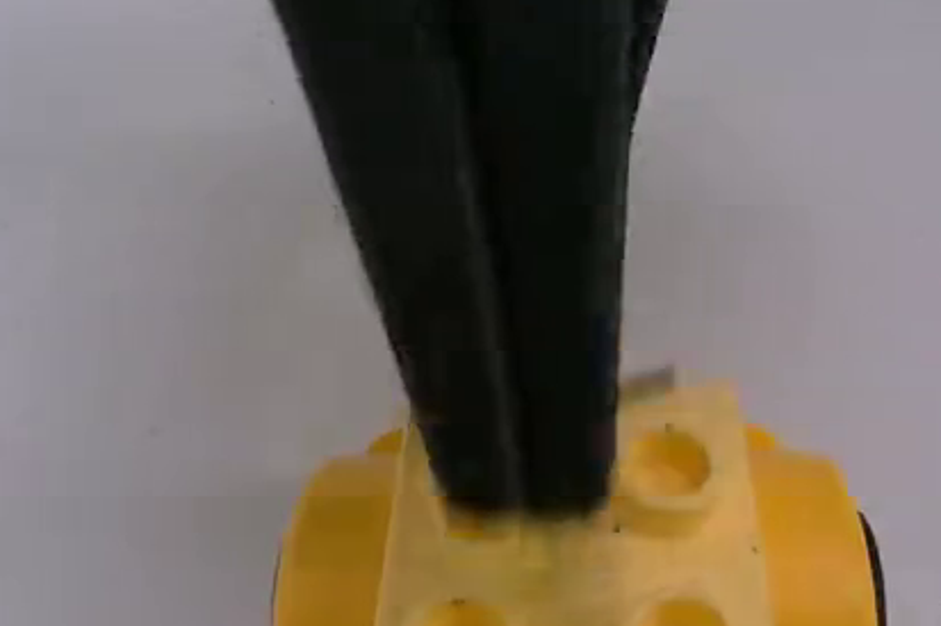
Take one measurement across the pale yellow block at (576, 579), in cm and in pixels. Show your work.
Physical span ≈ 3.2 cm
Opposite edges: (384, 581), (765, 579)
Span in pixels = √((765 − 384)² + (581 − 579)²) = 381 px
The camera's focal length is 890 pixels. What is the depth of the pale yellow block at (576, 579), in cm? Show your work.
Depth = focal length × physical span / span in pixels = 890 × 3.2 / 381 = 7.5 cm
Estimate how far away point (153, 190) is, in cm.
16.8
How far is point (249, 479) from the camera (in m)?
0.127
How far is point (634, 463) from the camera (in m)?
0.081
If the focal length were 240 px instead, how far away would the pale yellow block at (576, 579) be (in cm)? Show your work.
Depth = focal length × physical span / span in pixels = 240 × 3.2 / 381 = 2.0 cm
